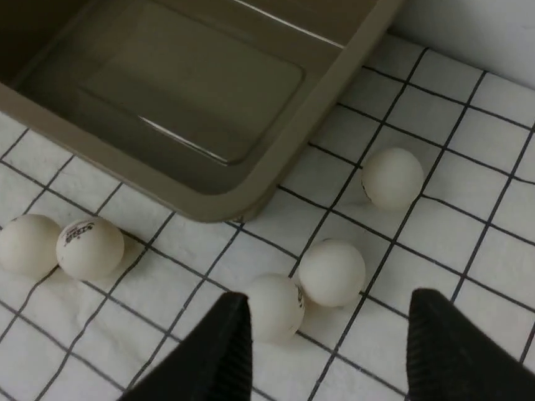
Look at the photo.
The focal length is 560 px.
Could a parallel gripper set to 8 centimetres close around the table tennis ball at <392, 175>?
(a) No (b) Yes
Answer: b
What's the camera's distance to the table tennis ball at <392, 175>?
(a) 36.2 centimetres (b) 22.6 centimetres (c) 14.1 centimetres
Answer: a
